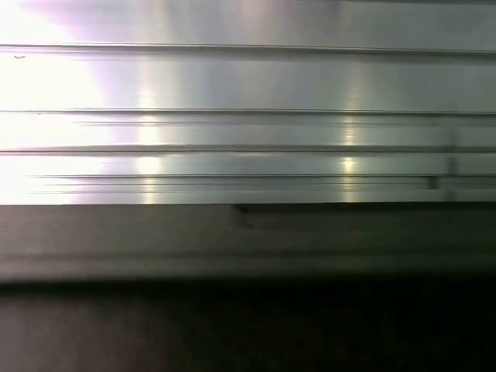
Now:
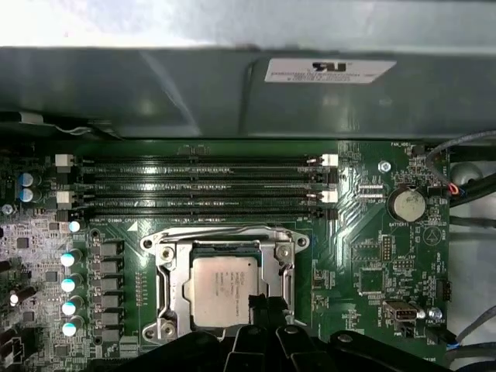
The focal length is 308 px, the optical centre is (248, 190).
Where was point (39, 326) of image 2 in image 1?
out of view
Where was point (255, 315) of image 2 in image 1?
out of view
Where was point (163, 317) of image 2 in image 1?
out of view
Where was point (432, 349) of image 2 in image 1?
out of view
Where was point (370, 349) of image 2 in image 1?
on the gripper
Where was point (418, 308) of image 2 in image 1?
out of view
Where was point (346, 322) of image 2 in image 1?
out of view
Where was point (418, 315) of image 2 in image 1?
out of view
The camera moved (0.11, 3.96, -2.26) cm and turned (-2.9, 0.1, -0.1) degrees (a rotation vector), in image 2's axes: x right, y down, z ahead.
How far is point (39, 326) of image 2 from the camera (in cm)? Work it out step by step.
Match in image 1: out of view, so can't triangulate
Estimated depth ≈ 18.5 cm
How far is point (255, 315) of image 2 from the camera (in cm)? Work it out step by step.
Match in image 1: out of view, so can't triangulate
Estimated depth ≈ 13.1 cm
